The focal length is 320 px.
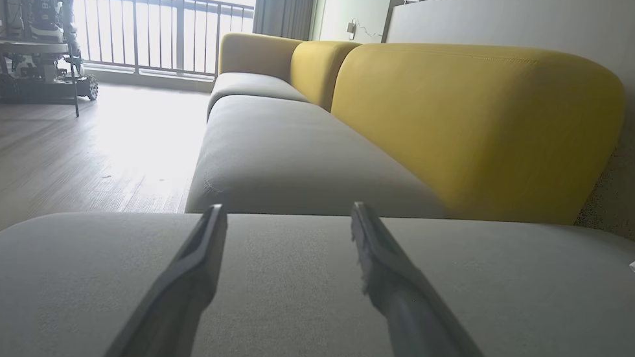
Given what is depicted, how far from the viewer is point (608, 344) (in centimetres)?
32.6

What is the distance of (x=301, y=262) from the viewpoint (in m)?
0.364

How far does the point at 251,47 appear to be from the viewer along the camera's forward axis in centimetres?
240.7

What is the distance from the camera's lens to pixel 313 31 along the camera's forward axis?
3.061 m

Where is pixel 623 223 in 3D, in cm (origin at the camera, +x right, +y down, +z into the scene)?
(65.0, 9.5, 71.6)

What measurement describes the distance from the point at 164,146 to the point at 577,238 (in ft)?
5.513

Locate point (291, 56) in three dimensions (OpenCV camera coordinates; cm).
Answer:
(-19.8, -93.8, 239.2)

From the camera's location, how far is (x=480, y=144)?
0.712 meters

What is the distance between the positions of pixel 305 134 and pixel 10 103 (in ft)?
7.653

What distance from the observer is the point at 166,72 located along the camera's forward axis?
10.444 ft

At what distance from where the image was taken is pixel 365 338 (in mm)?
282

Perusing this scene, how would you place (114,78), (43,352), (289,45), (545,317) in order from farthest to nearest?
(114,78) > (289,45) > (545,317) > (43,352)

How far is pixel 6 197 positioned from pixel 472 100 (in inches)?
57.81

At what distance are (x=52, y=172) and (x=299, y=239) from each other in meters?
1.317

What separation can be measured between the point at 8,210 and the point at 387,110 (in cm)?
129.6

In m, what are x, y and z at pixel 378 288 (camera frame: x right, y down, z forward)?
(0.015, 0.028, 0.083)

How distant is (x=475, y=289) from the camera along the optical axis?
36.6 centimetres

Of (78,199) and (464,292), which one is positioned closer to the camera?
(464,292)

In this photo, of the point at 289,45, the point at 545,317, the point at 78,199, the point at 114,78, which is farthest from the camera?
the point at 114,78

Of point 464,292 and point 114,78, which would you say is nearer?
point 464,292

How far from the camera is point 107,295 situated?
0.916 feet

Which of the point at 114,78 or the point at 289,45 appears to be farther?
the point at 114,78

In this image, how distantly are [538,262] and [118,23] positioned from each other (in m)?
3.786
